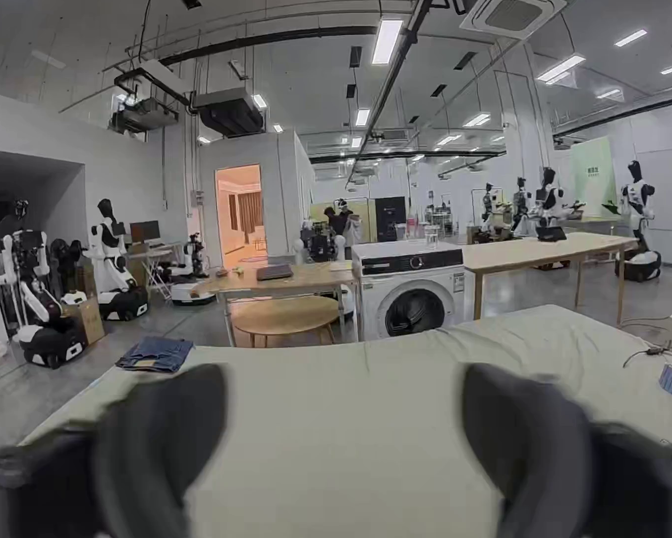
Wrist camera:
How far does the spot at (421,370) lie from the point of view of this shot in meters? A rough figure will do.
=> approx. 0.8 metres
Estimate the distance between the camera and the spot at (432,478). Use meters. A rough figure will do.
=> approx. 0.4 metres
what is distance between the spot at (176,321) and the spot at (421,370)
Use meters. A rough figure will do.
=> approx. 3.1 metres
